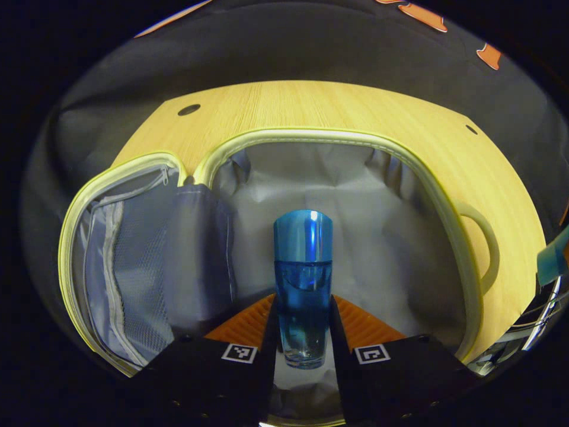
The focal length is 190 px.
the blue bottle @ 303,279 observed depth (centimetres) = 11.8
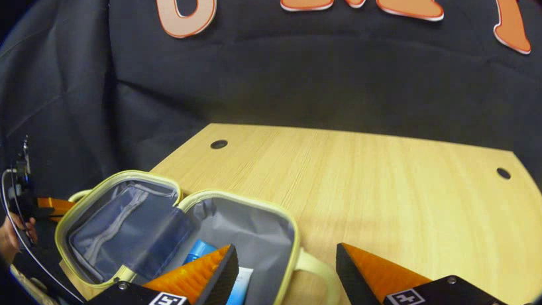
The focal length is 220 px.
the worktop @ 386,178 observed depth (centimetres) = 41.6
